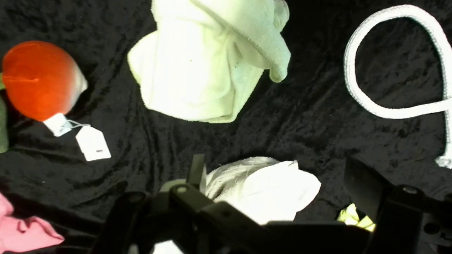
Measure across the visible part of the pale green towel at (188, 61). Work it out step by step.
Real size: about 18.7 cm
Edges: (128, 61), (289, 61)
Apparent size = 289 - 128 = 161 px
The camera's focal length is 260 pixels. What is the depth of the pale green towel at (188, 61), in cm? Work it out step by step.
Depth = focal length * real size / apparent size = 260 * 18.7 / 161 = 30.2 cm
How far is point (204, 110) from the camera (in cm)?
33.3
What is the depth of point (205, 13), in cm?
26.0
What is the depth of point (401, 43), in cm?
34.8
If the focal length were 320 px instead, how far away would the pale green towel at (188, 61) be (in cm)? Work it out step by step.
Depth = focal length * real size / apparent size = 320 * 18.7 / 161 = 37.2 cm
